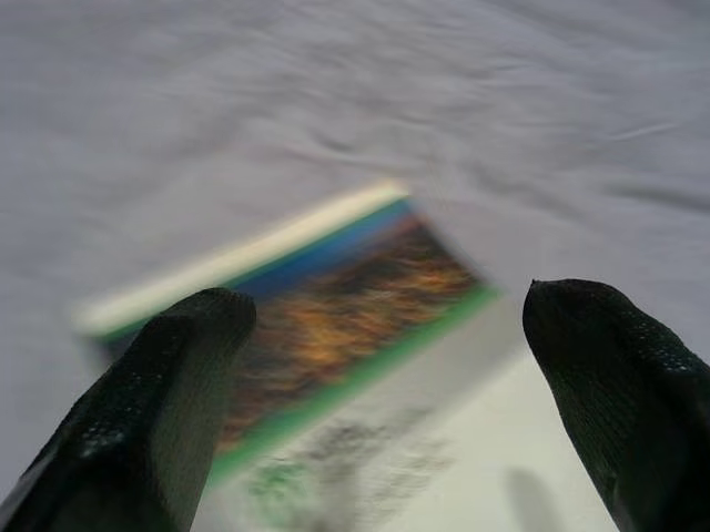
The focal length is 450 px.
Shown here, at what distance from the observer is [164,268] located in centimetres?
23.0

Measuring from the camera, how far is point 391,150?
0.32 metres

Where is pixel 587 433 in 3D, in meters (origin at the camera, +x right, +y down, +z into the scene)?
(0.040, 0.029, 0.078)

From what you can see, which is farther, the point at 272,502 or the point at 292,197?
the point at 292,197

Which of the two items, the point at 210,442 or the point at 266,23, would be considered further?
the point at 266,23

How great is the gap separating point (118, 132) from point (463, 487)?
0.29 meters

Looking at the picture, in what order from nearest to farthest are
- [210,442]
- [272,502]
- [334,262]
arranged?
[210,442], [272,502], [334,262]

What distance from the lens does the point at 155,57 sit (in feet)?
1.17

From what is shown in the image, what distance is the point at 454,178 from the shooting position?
1.034ft

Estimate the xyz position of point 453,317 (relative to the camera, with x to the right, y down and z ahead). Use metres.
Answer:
(0.050, 0.027, 0.239)

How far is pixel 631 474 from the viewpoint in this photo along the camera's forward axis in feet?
0.22

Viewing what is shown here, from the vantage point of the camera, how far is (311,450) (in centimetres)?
18.5

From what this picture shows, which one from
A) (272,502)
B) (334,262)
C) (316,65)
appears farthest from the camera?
(316,65)

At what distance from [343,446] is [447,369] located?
0.209 feet

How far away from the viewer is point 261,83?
353 millimetres

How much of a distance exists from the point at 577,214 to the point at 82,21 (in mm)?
432

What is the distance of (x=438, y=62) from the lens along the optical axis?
1.397 feet

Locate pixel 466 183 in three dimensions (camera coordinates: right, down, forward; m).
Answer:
(0.075, -0.059, 0.315)

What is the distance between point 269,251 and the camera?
0.810 feet

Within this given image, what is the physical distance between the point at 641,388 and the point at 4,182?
315 mm

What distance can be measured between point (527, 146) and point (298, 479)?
30.5 cm

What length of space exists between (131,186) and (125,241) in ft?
0.14

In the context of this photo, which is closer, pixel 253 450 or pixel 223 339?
pixel 223 339
